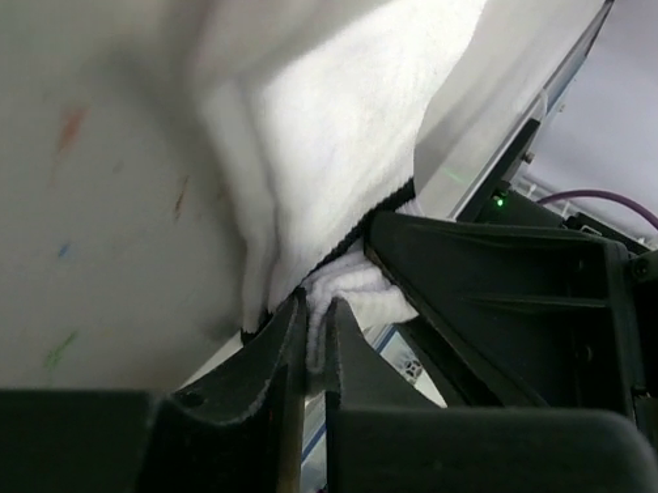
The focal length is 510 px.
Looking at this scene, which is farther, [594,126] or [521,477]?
[594,126]

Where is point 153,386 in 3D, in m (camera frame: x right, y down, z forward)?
(-0.040, 0.032, 0.117)

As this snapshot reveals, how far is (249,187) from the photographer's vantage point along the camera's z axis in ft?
0.34

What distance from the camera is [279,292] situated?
137 millimetres

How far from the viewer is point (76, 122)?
62 mm

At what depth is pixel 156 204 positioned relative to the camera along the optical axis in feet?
0.27

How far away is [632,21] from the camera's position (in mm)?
518

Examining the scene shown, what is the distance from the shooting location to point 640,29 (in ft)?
1.71

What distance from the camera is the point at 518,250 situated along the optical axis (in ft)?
0.56

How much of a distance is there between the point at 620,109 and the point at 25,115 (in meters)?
0.68

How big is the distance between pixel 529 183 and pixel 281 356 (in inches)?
28.82

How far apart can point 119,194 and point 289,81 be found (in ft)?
0.13

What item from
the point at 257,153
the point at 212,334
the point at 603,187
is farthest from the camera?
the point at 603,187

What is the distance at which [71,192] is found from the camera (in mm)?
67

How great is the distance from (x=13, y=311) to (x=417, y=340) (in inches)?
5.03

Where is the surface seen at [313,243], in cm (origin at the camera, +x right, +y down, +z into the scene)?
(-0.4, -0.1, 13.6)

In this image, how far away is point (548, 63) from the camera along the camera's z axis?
0.38 m

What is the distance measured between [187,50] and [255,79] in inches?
0.73

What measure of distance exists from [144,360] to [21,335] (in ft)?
0.12

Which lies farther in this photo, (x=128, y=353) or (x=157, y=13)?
(x=128, y=353)

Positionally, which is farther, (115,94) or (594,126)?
(594,126)

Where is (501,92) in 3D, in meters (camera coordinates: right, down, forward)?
(0.095, -0.085, 0.279)

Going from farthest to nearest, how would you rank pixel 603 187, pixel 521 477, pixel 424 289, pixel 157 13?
pixel 603 187 → pixel 424 289 → pixel 157 13 → pixel 521 477
